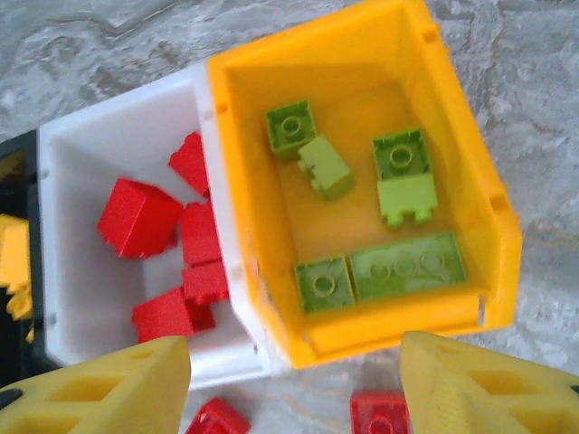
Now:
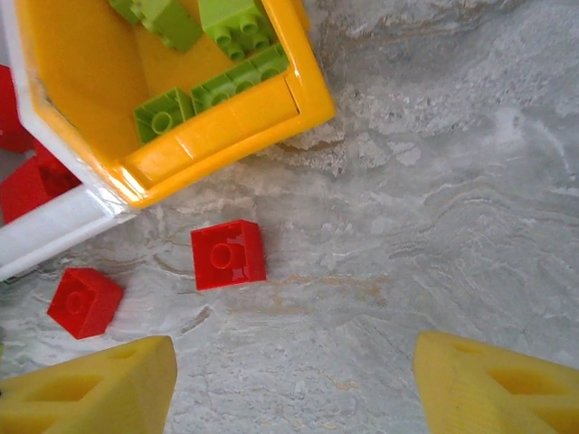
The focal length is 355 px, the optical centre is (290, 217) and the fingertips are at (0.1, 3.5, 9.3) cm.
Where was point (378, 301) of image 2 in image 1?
out of view
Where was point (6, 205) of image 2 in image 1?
[145, 329]
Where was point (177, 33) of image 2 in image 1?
[337, 190]
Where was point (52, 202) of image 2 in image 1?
[216, 350]
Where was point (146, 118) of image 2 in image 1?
[307, 277]
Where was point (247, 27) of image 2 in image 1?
[423, 219]
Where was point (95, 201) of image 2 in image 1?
[260, 358]
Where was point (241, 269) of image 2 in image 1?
out of view
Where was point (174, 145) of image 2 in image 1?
[356, 329]
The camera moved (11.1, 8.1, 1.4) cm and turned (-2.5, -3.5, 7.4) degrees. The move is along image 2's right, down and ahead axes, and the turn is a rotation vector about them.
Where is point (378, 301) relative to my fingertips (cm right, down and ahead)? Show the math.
In image 1: out of view, so can't triangulate
Estimated depth ~ 17.3 cm
Right of the camera = (x - centre x) * depth / focal length = (378 - 290) * 17.3 / 355 = 4.3 cm
Down from the camera = (y - centre y) * depth / focal length = (301 - 217) * 17.3 / 355 = 4.1 cm
From the fingertips = (right, down, depth) - fingertips = (4.3, 4.1, 17.3) - (0.1, 3.5, 9.3) = (4.2, 0.6, 8.0) cm
If I closed now, would that point be between the fingertips? no
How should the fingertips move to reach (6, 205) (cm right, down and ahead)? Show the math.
In image 1: (145, 329)
Lens distortion: small
Without the rotation = (145, 329) rotated by (2.5, 3.5, -7.4) degrees = (185, 326)
Parallax in x = 185 - 6 = 179 px
Pixels from centre = 185 - 290 = -105 px
Depth = (focal length * move right - pixels from centre * move ahead) / parallax = (355 * 11.1 - (-105) * 1.4) / 179 = (3940.5 - (-147)) / 179 = 4087.5 / 179 = 22.8 cm
Right of the camera ~ -18.5 cm
Down from the camera ~ -0.8 cm
From the fingertips = (right, down, depth) - fingertips = (-18.5, -0.8, 22.8) - (0.1, 3.5, 9.3) = (-18.6, -4.3, 13.5) cm
If I closed now, would that point be between the fingertips? no
